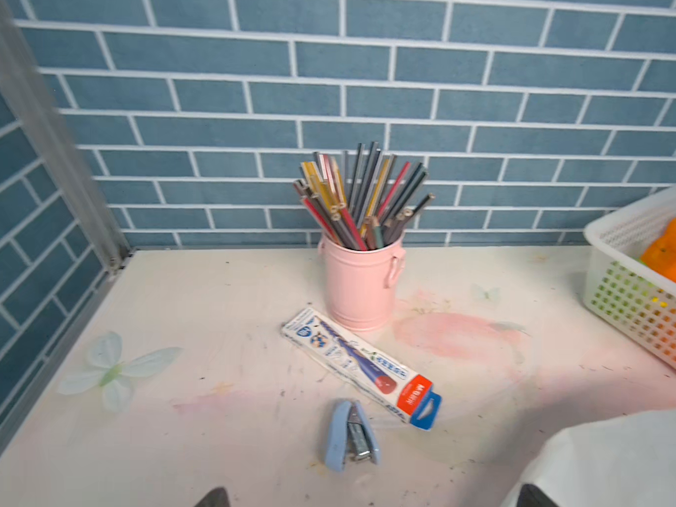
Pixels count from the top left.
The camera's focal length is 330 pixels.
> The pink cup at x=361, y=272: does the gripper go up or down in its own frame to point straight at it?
down
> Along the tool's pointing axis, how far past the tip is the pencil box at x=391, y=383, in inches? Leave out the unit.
8.6
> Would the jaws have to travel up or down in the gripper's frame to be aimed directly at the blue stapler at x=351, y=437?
down
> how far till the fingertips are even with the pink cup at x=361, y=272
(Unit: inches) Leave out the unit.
11.0
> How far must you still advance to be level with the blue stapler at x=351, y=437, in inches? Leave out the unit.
6.4
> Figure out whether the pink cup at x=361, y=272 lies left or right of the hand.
left
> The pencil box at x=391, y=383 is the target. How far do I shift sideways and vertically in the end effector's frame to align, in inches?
0.8 to the right, then 5.7 down
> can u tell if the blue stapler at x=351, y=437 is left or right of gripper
left
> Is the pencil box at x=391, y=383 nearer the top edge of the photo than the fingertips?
yes
